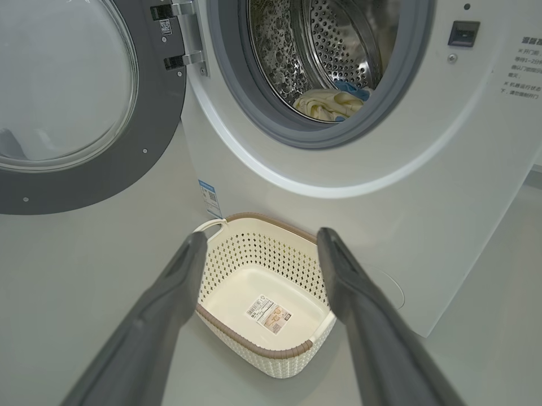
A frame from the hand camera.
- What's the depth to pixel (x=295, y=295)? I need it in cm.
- 57.3 cm
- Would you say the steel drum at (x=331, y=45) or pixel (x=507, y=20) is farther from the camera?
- The steel drum at (x=331, y=45)
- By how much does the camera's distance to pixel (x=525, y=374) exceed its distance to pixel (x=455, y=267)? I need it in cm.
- 8.5 cm
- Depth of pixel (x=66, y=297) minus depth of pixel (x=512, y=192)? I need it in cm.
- 33.3 cm
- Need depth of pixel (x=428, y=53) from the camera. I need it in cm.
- 27.5 cm
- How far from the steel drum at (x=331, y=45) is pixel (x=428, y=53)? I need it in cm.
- 43.8 cm
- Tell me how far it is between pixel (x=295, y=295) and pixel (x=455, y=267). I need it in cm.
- 30.3 cm
